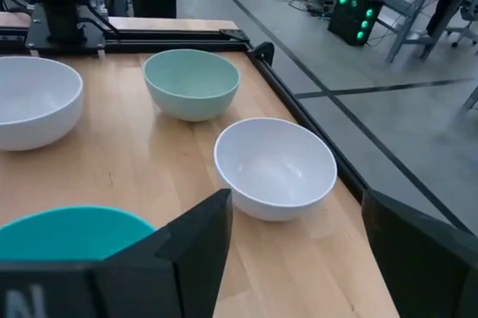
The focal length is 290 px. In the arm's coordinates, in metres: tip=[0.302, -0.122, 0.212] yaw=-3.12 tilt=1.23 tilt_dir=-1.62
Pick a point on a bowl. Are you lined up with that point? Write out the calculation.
Bowl: pixel (274, 159)
Going straight down, the gripper lands: below the image
Gap right in the image ≈ 0.039 m
Gap up in the image ≈ 0.249 m
Image right, in the arm's axes = (cos(yaw), sin(yaw)) = (cos(-3.12), sin(-3.12)) = (-1.000, -0.022)
Image up, in the arm's axes = (-sin(yaw), cos(yaw)) = (0.022, -1.000)
Move = gap right × image right + gap up × image up = 0.039 × (-1.000, -0.022) + 0.249 × (0.022, -1.000) = (-0.034, -0.250) m
Target = tip + move = (0.302, -0.122) + (-0.034, -0.250) = (0.268, -0.372) m
Distance to move = √((-0.034)² + (-0.250)²) = 0.252 m
Lined up (within 0.02 m)? 0.252 ≥ 0.02, so no
